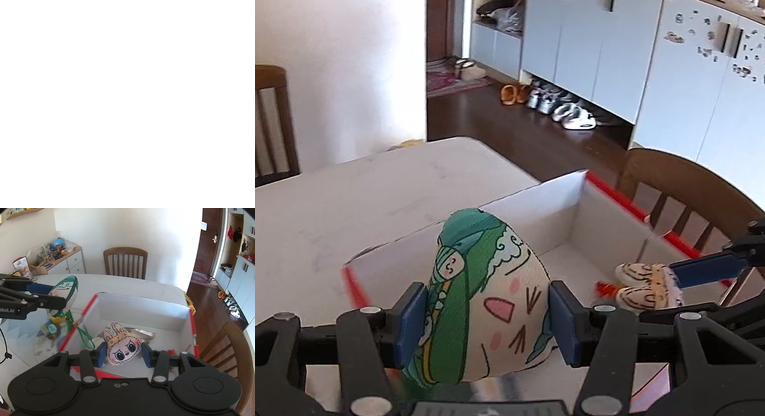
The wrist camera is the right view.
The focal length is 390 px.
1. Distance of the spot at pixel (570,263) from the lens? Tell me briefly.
472 millimetres, roughly.
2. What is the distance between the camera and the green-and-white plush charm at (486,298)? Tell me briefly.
Looks like 140 millimetres.
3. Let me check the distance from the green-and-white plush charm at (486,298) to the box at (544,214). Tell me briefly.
approx 300 millimetres
